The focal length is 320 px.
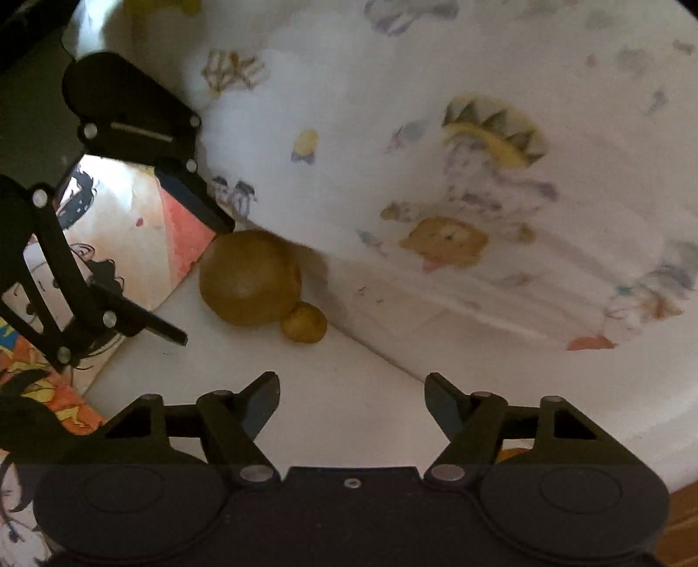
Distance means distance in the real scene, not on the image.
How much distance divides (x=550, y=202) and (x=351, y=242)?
0.084 m

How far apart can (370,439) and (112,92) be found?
0.239m

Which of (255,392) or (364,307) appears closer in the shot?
(255,392)

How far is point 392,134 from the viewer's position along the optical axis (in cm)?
10.4

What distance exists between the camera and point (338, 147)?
0.117 meters

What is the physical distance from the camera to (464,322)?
0.178m

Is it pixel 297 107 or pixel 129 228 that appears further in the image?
pixel 129 228

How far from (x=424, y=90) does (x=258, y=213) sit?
97 mm

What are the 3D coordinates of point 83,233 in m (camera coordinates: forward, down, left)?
(0.171, -0.049, 0.194)

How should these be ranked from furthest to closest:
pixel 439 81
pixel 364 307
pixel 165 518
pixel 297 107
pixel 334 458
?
1. pixel 364 307
2. pixel 334 458
3. pixel 297 107
4. pixel 439 81
5. pixel 165 518

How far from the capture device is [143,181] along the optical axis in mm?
206

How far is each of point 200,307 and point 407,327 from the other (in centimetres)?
13.0

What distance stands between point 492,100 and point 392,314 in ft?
0.447

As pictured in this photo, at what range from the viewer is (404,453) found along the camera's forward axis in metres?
0.190

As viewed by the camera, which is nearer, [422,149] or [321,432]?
[422,149]

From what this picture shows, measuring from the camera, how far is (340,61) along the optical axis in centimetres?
9.9

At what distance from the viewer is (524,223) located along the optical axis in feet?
0.339

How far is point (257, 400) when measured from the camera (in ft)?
0.332

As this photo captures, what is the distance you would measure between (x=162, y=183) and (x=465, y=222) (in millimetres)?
146

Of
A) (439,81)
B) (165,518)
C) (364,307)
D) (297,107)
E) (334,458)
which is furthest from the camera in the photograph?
(364,307)

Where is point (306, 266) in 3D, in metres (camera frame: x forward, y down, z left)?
(0.199, -0.022, 0.029)

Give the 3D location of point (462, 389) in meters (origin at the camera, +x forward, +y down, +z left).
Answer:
(0.216, 0.062, -0.077)

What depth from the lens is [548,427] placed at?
2.66 inches
